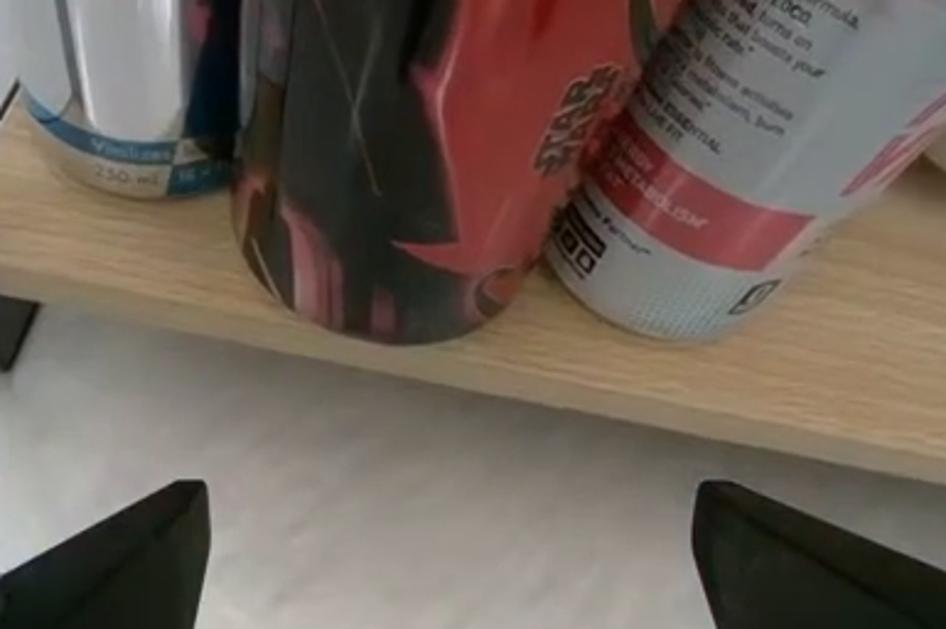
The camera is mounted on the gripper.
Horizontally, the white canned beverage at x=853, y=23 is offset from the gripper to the right.
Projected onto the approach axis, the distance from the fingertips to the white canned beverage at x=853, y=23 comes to 2 centimeters.
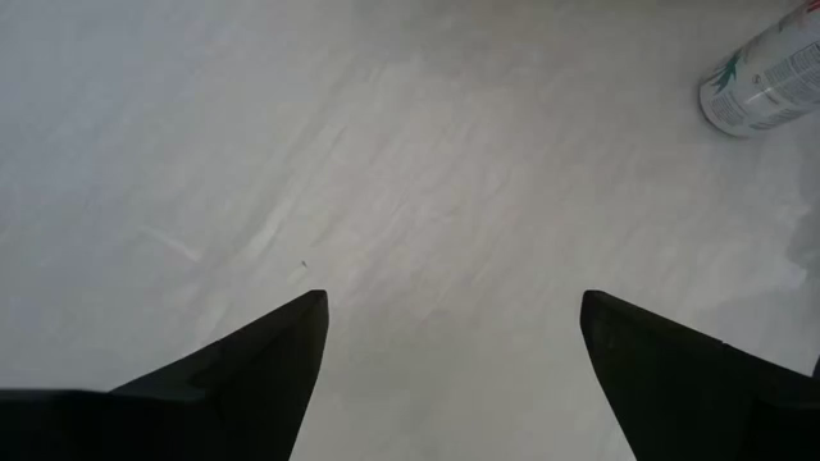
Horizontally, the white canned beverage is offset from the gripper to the right.
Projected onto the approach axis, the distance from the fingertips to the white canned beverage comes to 16 centimeters.
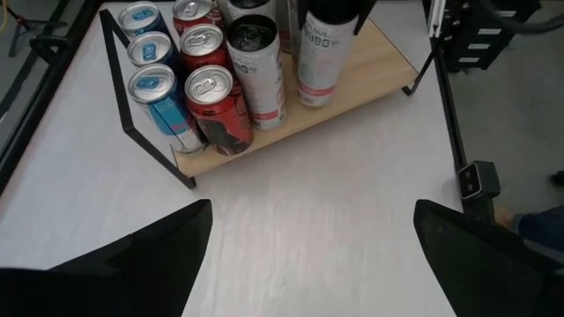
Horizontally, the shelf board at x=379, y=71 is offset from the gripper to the right.
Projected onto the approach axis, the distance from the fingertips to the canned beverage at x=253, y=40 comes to 22 centimeters.
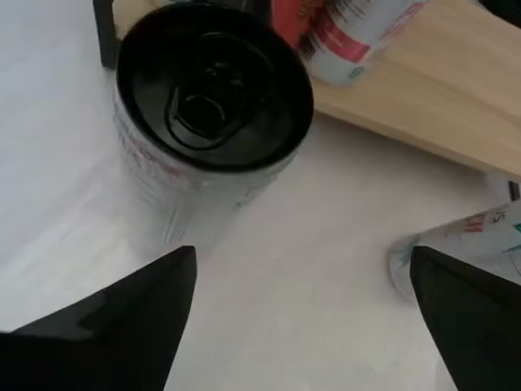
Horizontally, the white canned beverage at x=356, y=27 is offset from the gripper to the right.
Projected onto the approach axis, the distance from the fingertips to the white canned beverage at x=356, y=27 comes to 13 centimeters.
